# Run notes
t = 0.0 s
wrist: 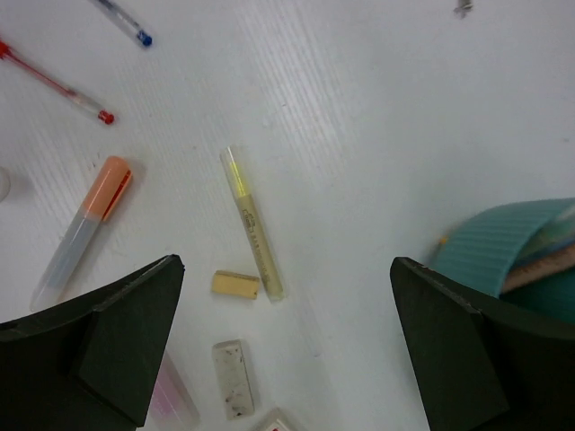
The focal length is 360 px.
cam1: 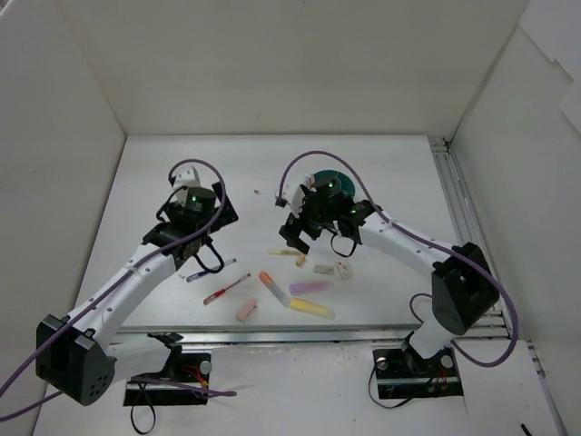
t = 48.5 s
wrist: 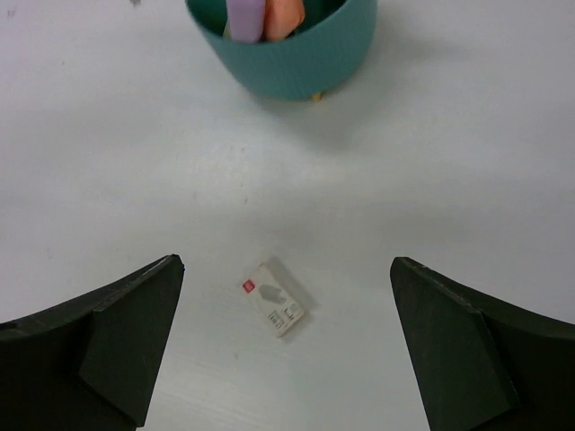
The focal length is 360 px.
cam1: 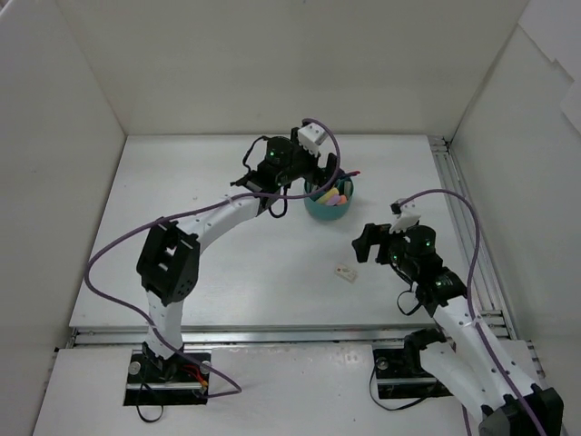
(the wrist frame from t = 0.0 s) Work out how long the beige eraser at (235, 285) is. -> Around 32 mm.
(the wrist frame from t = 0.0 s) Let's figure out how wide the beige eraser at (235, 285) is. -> Around 15 mm.
